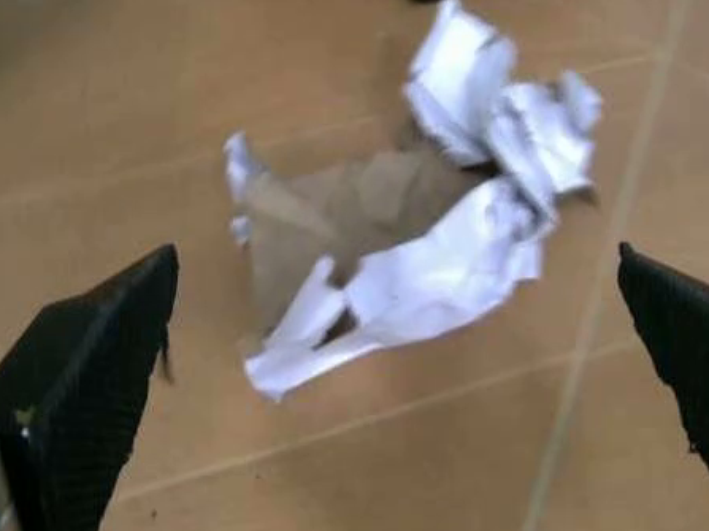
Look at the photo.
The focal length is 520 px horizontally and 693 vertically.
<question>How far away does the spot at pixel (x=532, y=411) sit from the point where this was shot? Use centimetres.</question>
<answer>27.3</answer>
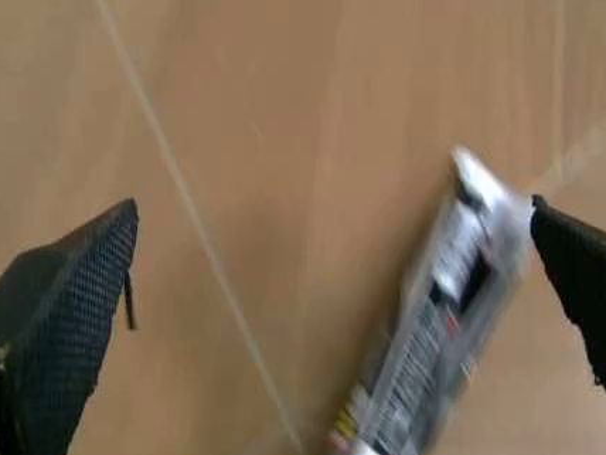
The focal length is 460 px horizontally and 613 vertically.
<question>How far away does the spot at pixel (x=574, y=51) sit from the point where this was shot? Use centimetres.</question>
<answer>31.0</answer>
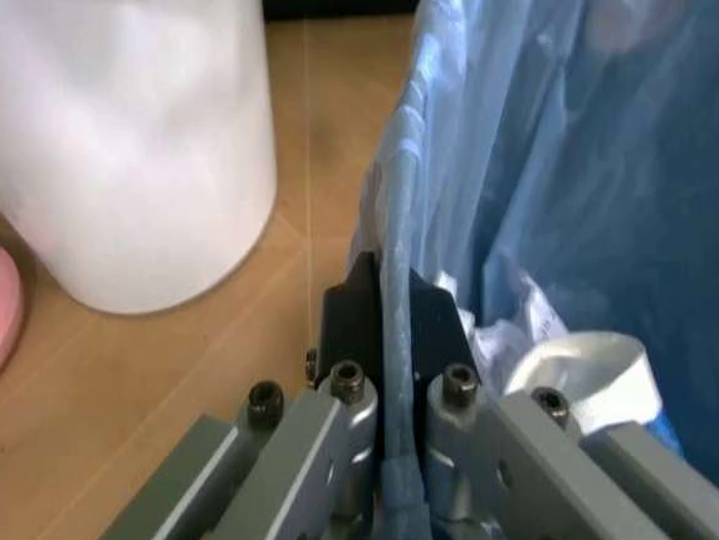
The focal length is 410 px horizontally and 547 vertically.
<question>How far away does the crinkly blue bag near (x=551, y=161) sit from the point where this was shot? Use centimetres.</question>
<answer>21.8</answer>
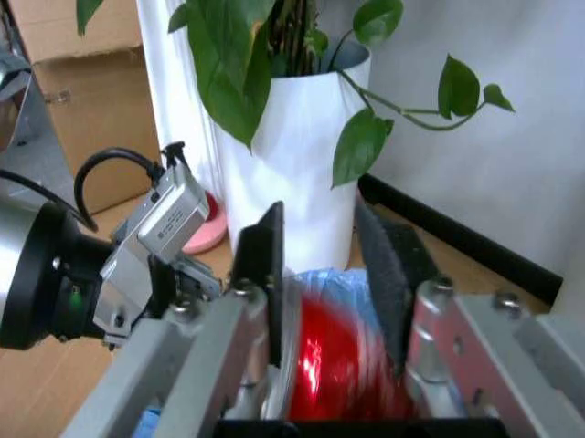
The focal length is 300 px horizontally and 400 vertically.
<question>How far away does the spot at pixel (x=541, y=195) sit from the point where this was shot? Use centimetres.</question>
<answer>65.8</answer>
